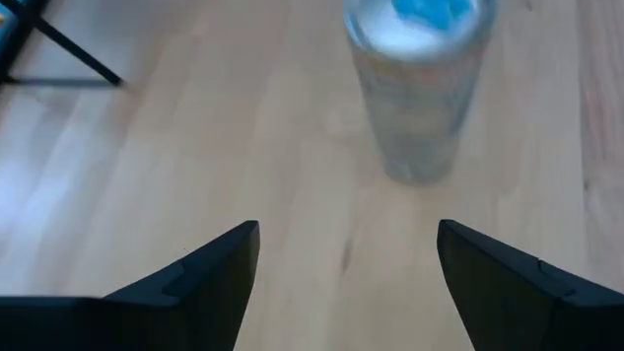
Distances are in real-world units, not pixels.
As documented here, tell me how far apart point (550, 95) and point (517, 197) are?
3.16 inches

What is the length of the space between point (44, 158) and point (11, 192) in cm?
4.9

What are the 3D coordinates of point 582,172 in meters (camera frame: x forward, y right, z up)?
(0.199, 0.172, 0.002)

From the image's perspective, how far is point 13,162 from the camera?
0.355 metres

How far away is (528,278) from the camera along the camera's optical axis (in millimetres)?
65

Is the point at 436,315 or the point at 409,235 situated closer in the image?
the point at 436,315

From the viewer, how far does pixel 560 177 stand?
20.2cm

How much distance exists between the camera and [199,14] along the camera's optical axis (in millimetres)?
354

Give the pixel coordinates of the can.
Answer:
(417, 105)

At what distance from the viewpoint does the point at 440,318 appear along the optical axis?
0.636ft

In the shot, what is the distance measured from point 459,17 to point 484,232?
14.1cm

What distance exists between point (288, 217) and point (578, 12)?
0.872 ft

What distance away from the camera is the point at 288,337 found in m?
0.214

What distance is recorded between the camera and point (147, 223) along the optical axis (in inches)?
10.93

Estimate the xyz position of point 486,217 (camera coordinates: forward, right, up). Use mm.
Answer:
(206, 114, -27)

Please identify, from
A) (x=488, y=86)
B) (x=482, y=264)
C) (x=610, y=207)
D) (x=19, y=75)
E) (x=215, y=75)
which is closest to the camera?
(x=482, y=264)

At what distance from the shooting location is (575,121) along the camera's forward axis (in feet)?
0.690

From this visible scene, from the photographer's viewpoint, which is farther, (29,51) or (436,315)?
(29,51)
